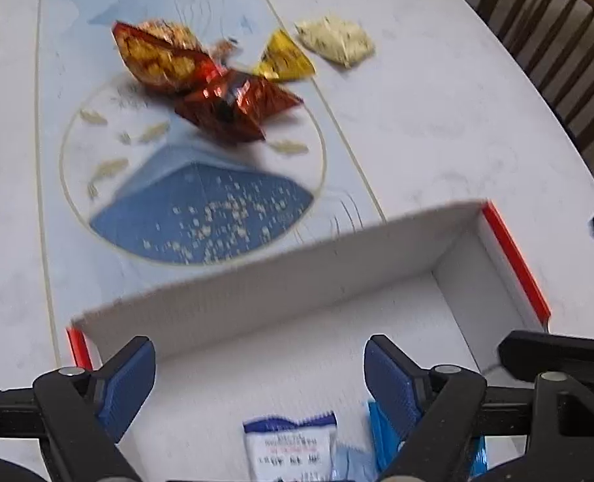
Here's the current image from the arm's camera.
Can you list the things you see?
I see several small wrapped packets, an open white box with red edges, a patterned table covering, part of a dark slatted object, and my gripper's fingers.
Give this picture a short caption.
Snack-like packets beside an open white box
Which is the closer of the two, the white box at (x=286, y=278) or the spot at (x=311, y=16)?
The white box at (x=286, y=278) is nearer the lens.
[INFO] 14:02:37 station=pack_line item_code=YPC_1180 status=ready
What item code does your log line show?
YPC_1180
depth of the pale pack at (x=338, y=40)
Roughly is fine.
20 inches, roughly.
Tell me the distance between the spot at (x=314, y=130) and the white box at (x=286, y=278). Roughly is fine.
Around 8 inches.
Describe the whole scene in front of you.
I'm looking down at a pale table surface with a blue and gold design, where a few shiny packets lie in a group near the top. Closer to me is an open white box with red edges, holding a few blue and white packets. Dark gripper parts show at the bottom, and something dark and slatted is at the top right.
what is distance of the yellow triangle pack at (x=286, y=59) to the camera
Roughly is fine.
It's 19 inches away.
